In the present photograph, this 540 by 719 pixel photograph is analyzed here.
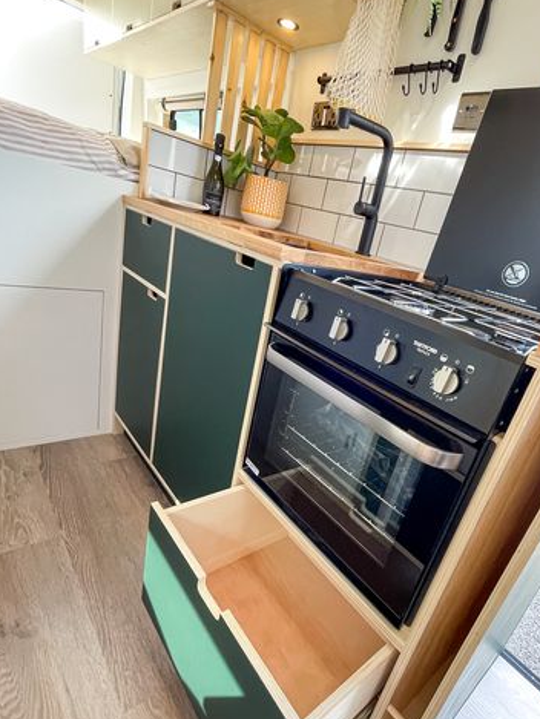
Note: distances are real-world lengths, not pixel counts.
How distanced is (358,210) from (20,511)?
4.91 ft

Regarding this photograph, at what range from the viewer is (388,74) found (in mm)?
1240

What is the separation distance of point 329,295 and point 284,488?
451mm

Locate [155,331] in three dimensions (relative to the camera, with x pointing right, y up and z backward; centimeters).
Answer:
(-39, 9, -141)

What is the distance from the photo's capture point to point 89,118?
3.65 m

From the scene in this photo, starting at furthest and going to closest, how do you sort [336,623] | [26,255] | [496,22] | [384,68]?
[26,255] → [384,68] → [496,22] → [336,623]

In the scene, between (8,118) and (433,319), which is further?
(8,118)

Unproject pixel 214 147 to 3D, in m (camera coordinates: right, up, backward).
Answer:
(-0.22, 0.85, -1.65)

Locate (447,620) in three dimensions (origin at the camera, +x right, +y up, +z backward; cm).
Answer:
(31, -46, -63)

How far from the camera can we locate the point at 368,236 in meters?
1.26

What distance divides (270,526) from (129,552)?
529 mm

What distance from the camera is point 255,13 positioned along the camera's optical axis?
1489mm

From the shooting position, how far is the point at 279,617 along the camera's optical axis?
881 mm

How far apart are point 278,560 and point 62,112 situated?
13.7 ft

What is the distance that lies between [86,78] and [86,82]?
0.9 inches

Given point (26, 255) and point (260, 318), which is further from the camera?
point (26, 255)

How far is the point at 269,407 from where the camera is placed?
0.92m

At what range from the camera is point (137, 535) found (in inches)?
52.6

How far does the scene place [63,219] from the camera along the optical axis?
1.49 metres

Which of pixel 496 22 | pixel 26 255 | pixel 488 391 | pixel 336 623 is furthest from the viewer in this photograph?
pixel 26 255

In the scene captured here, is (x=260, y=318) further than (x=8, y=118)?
No

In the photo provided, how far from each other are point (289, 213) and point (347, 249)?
1.30 ft

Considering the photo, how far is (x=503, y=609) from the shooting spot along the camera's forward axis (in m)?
0.57
